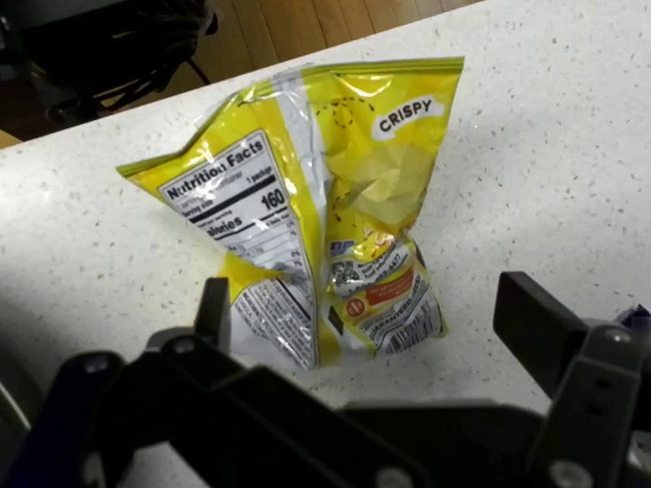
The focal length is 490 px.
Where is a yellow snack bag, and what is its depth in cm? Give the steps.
Position in the image: (317, 224)
Edge pixels: (287, 70), (304, 368)
Span in the image = sqrt((304 - 287)**2 + (368 - 70)**2) = 298 px
True span ~ 11.1 cm
Depth = focal length * true span / span in the image = 490 * 11.1 / 298 = 18.3 cm
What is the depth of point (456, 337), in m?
0.26
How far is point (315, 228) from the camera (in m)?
0.17
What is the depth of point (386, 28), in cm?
120.1
